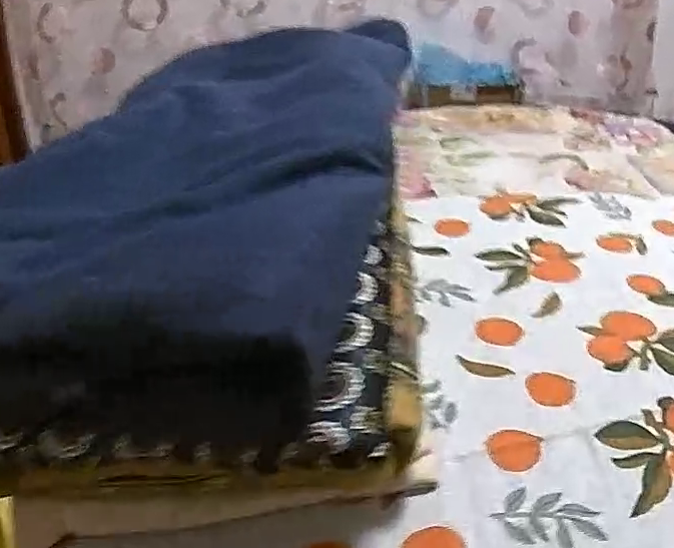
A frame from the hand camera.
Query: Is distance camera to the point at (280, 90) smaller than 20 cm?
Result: No.
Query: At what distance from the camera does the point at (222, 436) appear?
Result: 15.1 cm.
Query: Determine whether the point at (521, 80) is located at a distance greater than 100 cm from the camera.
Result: Yes.
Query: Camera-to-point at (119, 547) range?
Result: 18.4 cm.
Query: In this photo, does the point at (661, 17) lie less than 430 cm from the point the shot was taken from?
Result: Yes.
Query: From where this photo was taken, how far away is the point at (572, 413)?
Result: 21.2 cm.
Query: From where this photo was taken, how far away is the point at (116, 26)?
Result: 185.4 cm.
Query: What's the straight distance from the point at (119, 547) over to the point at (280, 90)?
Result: 18.7 cm.
